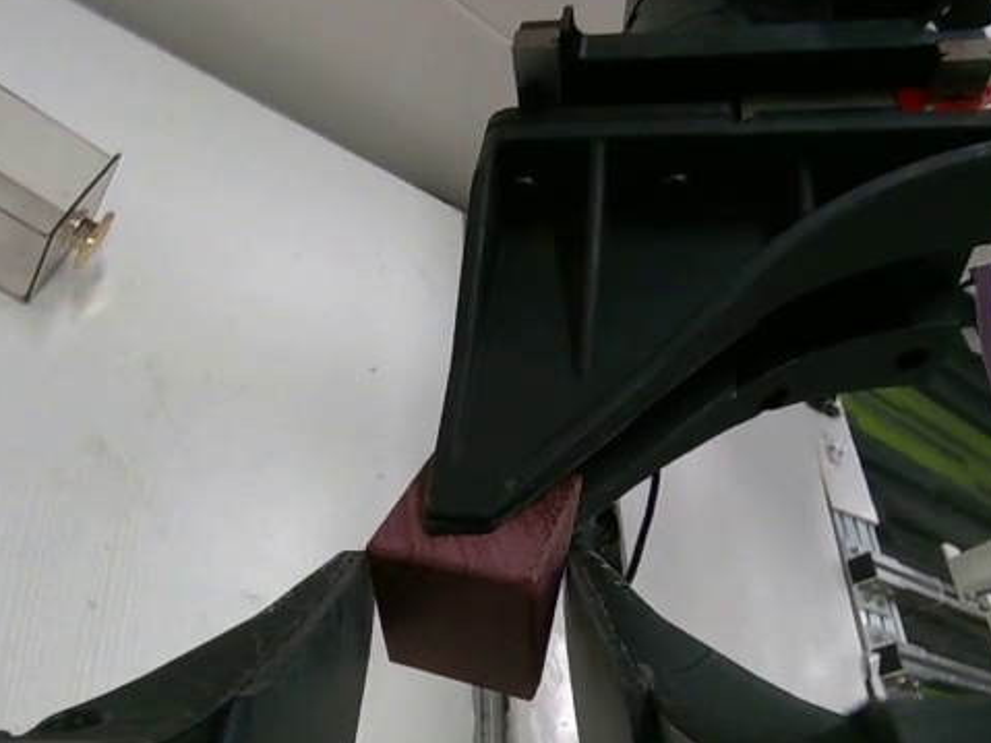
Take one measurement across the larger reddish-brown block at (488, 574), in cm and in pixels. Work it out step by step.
Physical span ≈ 3.2 cm
Opposite edges: (367, 548), (557, 589)
Span in the image = √((557 − 367)² + (589 − 548)²) = 194 px
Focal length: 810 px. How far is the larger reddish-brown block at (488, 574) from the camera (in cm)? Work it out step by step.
Depth = focal length × physical span / span in the image = 810 × 3.2 / 194 = 13.4 cm
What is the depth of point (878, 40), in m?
0.15
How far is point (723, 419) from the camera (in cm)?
16.8
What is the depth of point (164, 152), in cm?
56.9
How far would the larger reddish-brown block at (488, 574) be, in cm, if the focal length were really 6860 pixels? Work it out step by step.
Depth = focal length × physical span / span in the image = 6860 × 3.2 / 194 = 113.2 cm
